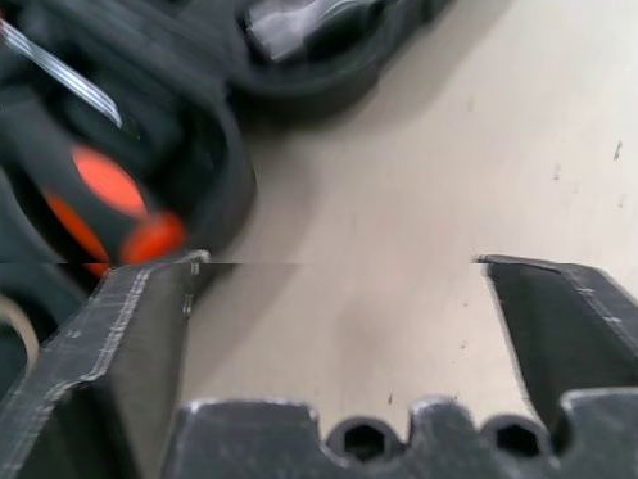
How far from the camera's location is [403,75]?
187mm

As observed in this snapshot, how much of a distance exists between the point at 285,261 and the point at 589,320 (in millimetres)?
108

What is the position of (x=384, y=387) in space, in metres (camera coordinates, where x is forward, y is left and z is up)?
(0.145, -0.019, -0.042)

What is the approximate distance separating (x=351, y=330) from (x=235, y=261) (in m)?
0.046

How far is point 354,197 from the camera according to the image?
0.172m

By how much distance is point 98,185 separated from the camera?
0.498 feet

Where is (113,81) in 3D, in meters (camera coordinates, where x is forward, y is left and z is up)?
(0.187, 0.075, 0.058)

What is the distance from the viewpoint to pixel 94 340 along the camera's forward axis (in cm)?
6.4

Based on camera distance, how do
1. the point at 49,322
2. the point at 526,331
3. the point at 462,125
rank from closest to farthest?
the point at 526,331
the point at 49,322
the point at 462,125

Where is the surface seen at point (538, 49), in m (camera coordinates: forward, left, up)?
(0.181, -0.077, 0.067)

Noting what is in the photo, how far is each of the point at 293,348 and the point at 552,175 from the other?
0.325 feet

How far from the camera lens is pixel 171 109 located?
17.6 cm

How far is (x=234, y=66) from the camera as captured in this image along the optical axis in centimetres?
16.7

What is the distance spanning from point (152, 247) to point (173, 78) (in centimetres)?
6.3

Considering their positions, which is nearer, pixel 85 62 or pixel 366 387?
pixel 366 387

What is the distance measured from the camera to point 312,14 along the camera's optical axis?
0.563 feet

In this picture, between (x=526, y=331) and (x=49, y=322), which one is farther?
(x=49, y=322)

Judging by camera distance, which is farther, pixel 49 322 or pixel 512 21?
pixel 512 21

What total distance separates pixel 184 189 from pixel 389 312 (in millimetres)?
77

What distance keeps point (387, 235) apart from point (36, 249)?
0.360ft

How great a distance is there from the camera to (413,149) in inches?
6.90

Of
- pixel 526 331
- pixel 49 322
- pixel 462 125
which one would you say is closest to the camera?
pixel 526 331

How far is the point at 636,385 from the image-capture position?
0.203ft
